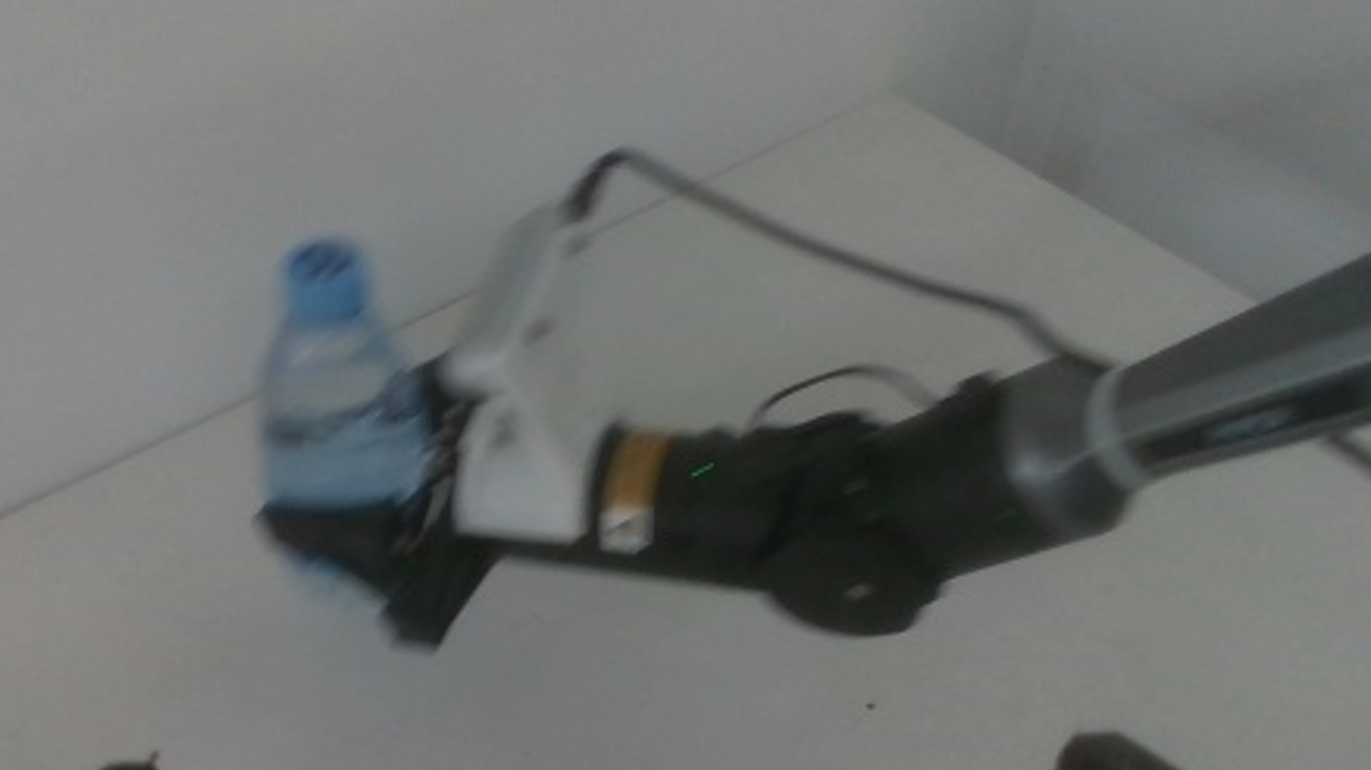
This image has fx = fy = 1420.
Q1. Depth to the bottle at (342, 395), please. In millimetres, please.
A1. 547 mm.

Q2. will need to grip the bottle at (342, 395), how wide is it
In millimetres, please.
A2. 57 mm.

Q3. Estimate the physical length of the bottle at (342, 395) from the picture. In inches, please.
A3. 4.1 in.

